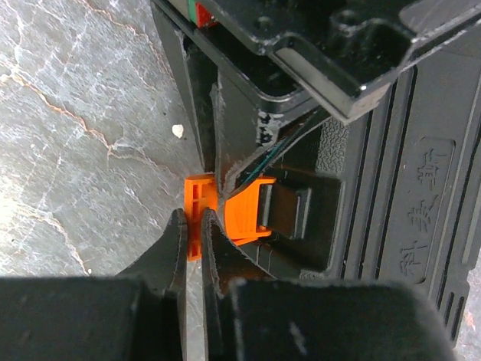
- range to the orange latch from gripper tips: 3.0 centimeters
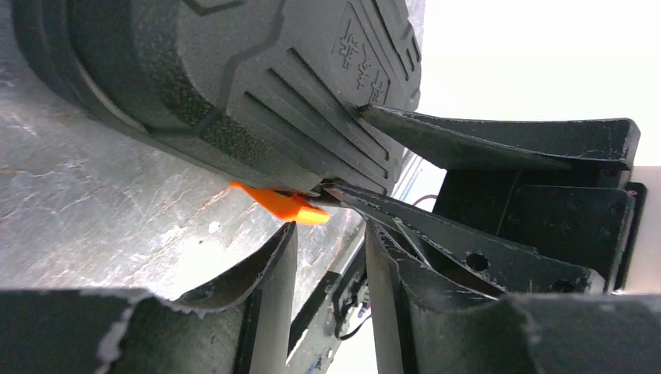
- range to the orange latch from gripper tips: 2.8 centimeters
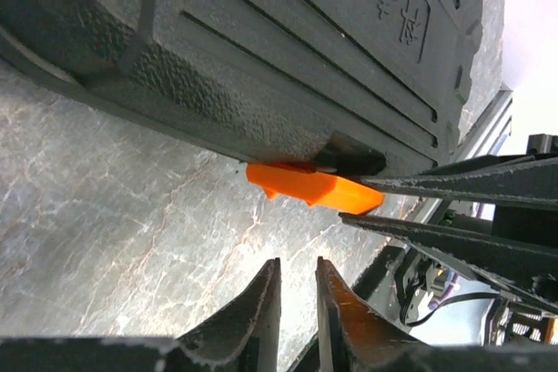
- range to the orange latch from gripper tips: 3.1 centimeters
